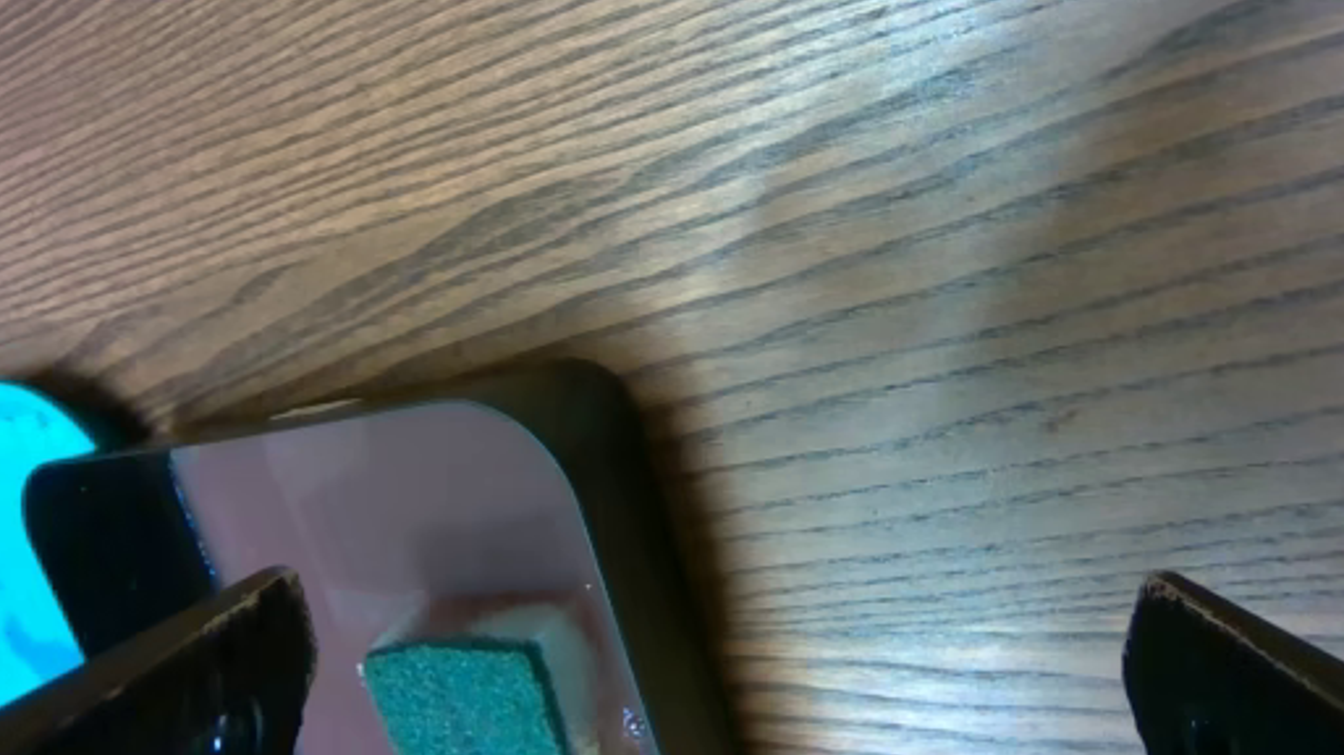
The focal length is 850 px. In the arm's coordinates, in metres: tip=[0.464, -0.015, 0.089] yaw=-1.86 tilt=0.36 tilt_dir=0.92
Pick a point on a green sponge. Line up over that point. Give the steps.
Green sponge: at (465, 690)
Spot straight below the gripper: (864, 343)
Offset right in the image ≈ -0.087 m
Offset up in the image ≈ -0.092 m
Image right, in the arm's axes = (cos(yaw), sin(yaw)) = (cos(-1.86), sin(-1.86)) = (-0.285, -0.958)
Image up, in the arm's axes = (-sin(yaw), cos(yaw)) = (0.958, -0.285)
Move = offset right × image right + offset up × image up = -0.087 × (-0.285, -0.958) + (-0.092) × (0.958, -0.285) = (-0.063, 0.110) m
Target = tip + move = (0.464, -0.015) + (-0.063, 0.110) = (0.401, 0.095) m
Distance to move = √((-0.063)² + 0.110²) = 0.127 m
Lined up before the move (within 0.02 m)? 0.127 ≥ 0.02, so no
